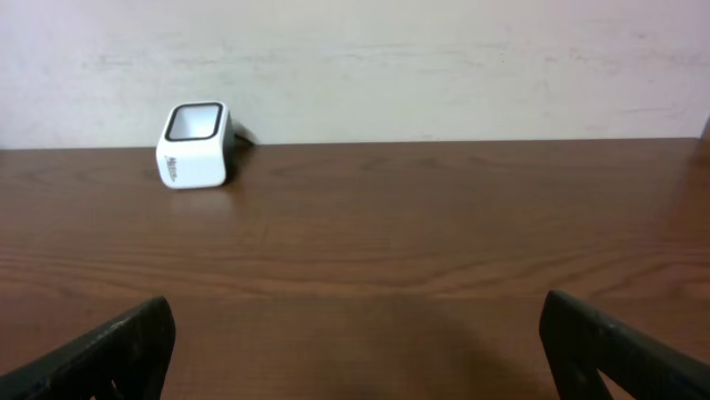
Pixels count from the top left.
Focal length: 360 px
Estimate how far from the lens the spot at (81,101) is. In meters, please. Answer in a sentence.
From the viewpoint of this photo, the spot at (81,101) is 0.589 m away.
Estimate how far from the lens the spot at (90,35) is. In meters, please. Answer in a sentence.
From the viewpoint of this photo, the spot at (90,35) is 0.539 m away.
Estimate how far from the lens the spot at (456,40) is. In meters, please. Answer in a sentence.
From the viewpoint of this photo, the spot at (456,40) is 0.535 m away.
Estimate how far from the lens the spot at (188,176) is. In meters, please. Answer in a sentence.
From the viewpoint of this photo, the spot at (188,176) is 0.483 m away.
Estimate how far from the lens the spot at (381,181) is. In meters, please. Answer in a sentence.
From the viewpoint of this photo, the spot at (381,181) is 0.493 m away.
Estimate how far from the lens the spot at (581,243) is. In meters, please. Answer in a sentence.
From the viewpoint of this photo, the spot at (581,243) is 0.364 m away.
